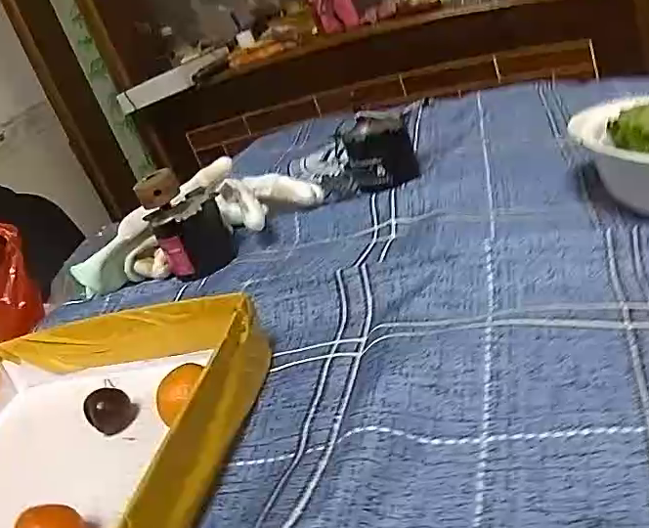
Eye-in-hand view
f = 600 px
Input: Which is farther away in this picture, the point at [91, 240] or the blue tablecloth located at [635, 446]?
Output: The point at [91, 240].
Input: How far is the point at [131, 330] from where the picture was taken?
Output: Roughly 36.1 cm.
